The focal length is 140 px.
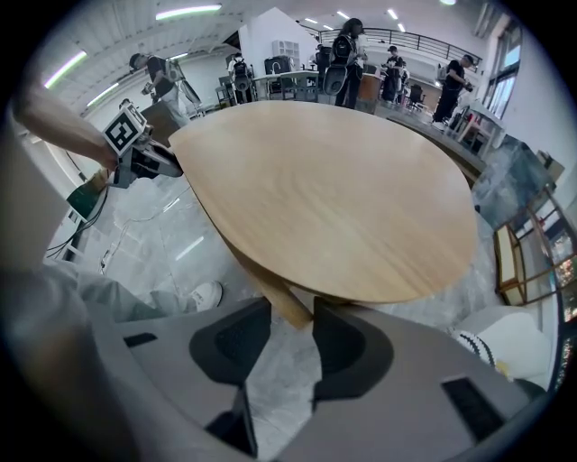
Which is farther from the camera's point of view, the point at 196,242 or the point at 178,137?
the point at 196,242

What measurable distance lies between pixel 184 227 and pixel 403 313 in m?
1.134

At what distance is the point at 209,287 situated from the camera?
440 mm

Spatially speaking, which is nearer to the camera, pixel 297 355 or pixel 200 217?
pixel 297 355

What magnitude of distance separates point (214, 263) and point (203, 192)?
21.14 inches

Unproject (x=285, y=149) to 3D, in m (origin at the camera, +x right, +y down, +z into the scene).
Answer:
(-0.006, -0.091, 0.137)

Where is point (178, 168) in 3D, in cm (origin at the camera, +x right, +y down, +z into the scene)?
(-23.2, -13.1, 22.1)

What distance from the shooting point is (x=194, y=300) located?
1.248 ft

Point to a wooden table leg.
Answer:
(271, 290)

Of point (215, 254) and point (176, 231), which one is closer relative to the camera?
point (215, 254)

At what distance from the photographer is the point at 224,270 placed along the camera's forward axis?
21.00 inches

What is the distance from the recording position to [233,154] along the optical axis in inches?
5.51

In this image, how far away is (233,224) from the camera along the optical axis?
0.318 feet

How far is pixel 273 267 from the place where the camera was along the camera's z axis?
81 mm

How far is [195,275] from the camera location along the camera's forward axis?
0.518m

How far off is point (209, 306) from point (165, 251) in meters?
0.468

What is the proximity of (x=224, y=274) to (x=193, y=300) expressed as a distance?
164mm

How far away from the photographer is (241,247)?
8.7 centimetres
